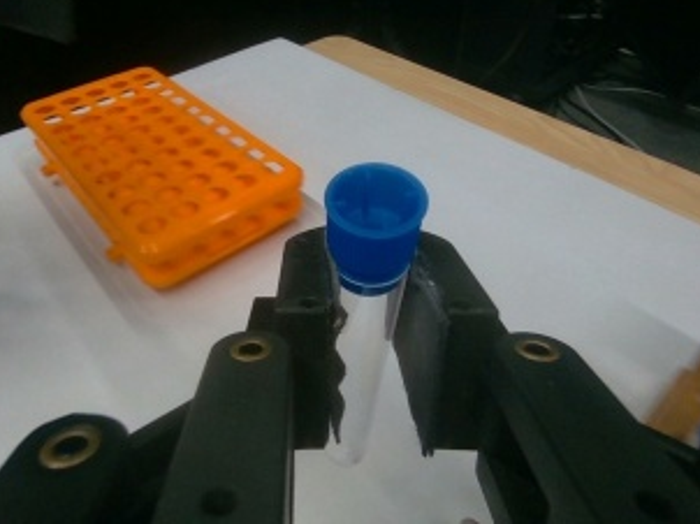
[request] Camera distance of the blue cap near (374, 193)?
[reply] 7.1 cm.
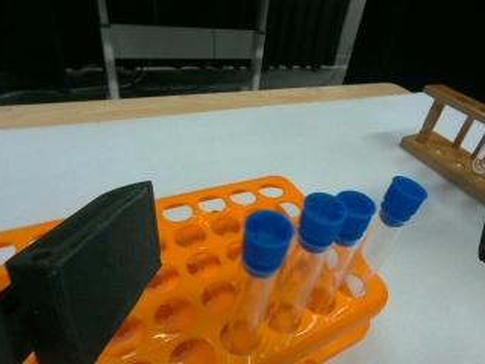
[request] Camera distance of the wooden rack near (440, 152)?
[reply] 41.9 cm.
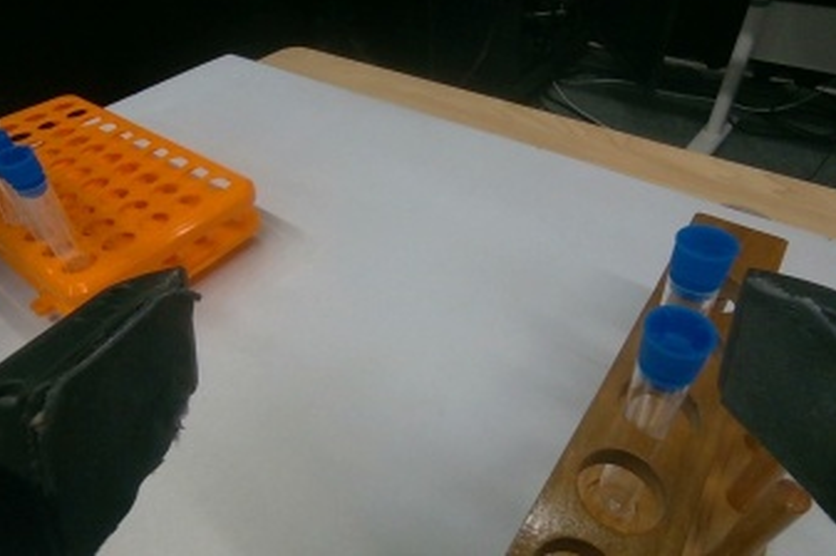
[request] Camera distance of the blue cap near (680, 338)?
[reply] 13.3 cm.
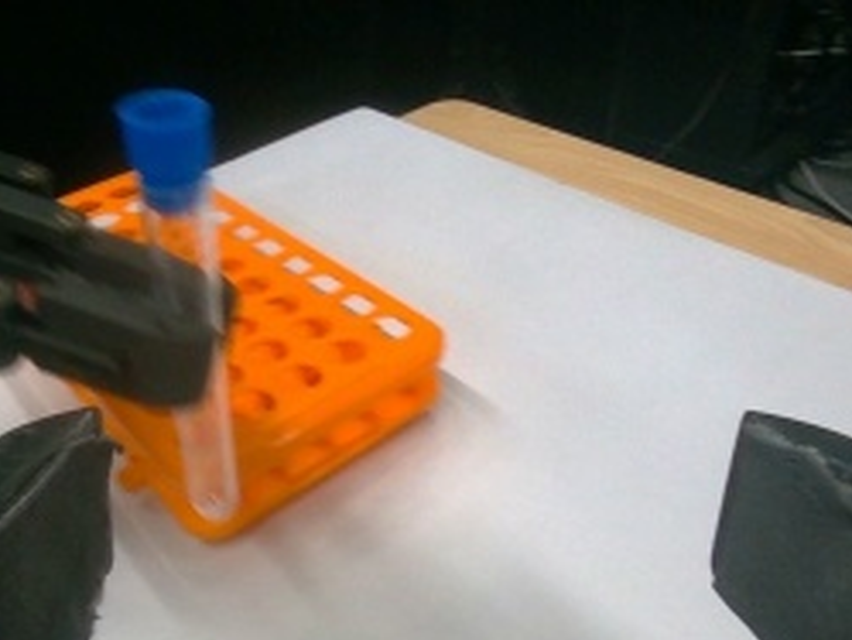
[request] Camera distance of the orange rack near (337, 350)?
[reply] 29.9 cm.
